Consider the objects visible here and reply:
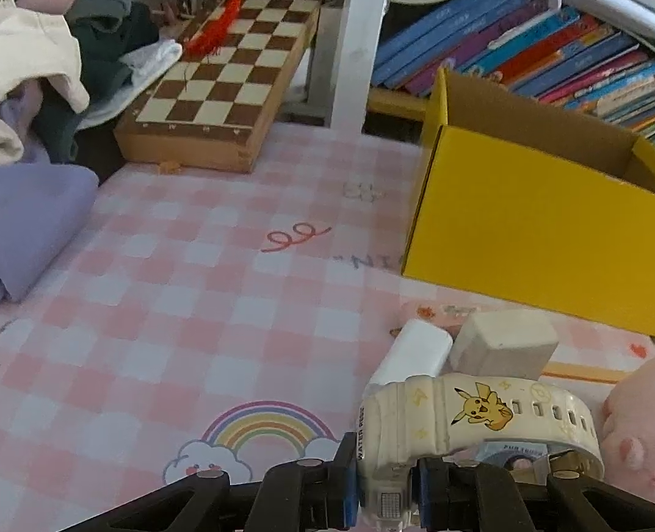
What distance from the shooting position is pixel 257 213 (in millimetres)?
377

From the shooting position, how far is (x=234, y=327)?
272mm

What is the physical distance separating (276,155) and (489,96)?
9.02 inches

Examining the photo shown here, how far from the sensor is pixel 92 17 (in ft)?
1.34

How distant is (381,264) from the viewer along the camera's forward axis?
1.108ft

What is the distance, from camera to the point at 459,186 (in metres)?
0.28

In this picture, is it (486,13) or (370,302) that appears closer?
(370,302)

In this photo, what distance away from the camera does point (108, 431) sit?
0.672ft

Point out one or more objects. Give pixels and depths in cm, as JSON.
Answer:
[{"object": "cream rubber cartoon watch", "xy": [471, 424], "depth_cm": 10.6}]

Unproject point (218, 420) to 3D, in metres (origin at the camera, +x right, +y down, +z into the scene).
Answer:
(-0.057, 0.076, 0.219)

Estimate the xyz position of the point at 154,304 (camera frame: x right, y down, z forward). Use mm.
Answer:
(-113, 22, 282)

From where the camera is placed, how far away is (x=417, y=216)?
0.30 m

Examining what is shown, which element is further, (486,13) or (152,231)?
(486,13)

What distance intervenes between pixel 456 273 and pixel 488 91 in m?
0.23

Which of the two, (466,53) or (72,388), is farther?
(466,53)

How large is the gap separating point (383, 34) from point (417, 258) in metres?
0.41

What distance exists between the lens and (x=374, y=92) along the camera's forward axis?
0.58m

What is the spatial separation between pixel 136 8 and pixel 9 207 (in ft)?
1.20
